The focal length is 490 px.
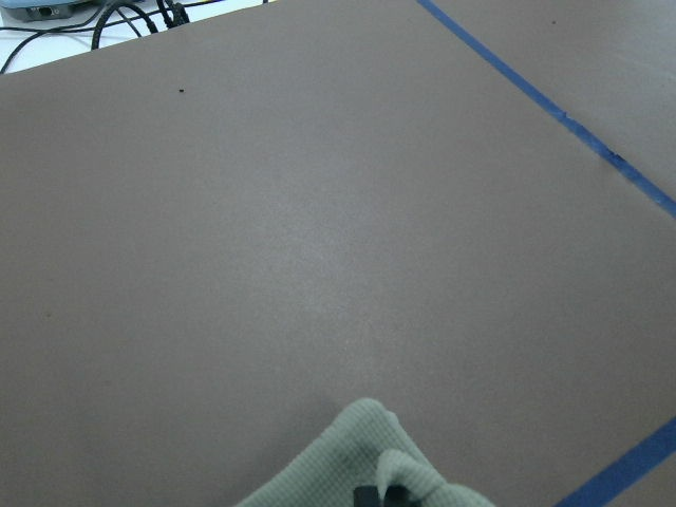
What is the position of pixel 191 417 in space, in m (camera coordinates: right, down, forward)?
(-0.063, 0.071, 0.208)

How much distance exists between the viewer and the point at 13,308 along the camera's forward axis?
0.779ft

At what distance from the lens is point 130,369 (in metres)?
0.220

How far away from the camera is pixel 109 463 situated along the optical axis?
0.197 m

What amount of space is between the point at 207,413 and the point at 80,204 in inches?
5.85

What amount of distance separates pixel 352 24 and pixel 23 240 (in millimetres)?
281

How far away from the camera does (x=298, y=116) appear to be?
324 mm

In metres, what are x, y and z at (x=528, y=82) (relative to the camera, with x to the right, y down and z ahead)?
(0.135, -0.120, 0.348)

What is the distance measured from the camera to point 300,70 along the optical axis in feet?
1.159

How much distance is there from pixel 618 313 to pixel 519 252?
5.5 cm

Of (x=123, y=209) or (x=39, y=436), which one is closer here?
(x=39, y=436)

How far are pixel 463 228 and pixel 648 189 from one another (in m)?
0.118

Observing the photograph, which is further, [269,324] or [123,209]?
[123,209]

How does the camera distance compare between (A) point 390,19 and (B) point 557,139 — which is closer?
(B) point 557,139

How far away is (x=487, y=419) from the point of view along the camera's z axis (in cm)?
20.9

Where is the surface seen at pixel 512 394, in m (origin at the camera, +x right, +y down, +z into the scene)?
(0.077, 0.063, 0.216)

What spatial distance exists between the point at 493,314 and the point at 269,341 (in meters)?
0.109

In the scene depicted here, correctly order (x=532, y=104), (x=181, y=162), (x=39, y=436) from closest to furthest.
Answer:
(x=39, y=436) → (x=181, y=162) → (x=532, y=104)

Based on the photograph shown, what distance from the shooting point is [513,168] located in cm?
29.8

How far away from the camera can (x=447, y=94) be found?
0.339 metres

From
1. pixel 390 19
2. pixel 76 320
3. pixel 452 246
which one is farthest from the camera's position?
pixel 390 19

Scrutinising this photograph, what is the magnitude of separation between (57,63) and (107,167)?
0.124 m

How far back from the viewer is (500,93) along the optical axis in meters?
0.340
